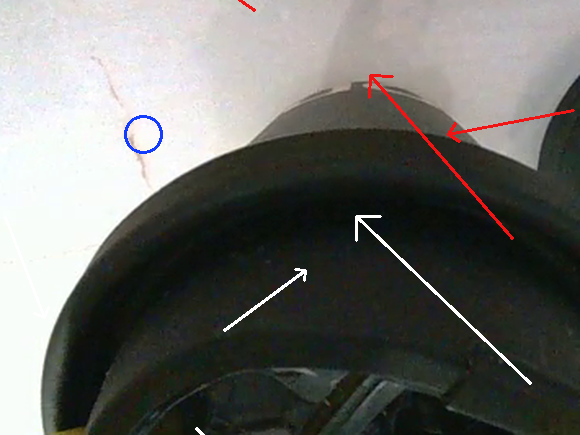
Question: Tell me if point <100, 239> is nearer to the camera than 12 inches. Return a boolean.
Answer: True

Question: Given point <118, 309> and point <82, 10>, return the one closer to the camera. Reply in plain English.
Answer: Point <118, 309> sits closer.

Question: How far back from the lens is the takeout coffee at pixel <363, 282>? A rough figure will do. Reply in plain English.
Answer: 3 inches.

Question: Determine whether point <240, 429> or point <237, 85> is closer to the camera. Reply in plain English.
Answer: Point <240, 429>, by the look of it.

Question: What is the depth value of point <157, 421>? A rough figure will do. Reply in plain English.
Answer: Point <157, 421> sits about 3 inches away.

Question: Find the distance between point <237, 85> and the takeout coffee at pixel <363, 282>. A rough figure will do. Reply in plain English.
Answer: That's roughly 5 inches.

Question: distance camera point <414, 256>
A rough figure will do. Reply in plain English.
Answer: 3 inches from the camera.

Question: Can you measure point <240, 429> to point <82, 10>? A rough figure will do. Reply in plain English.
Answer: I get 5 inches.

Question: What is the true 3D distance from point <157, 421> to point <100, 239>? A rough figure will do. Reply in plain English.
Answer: 5 inches or so.

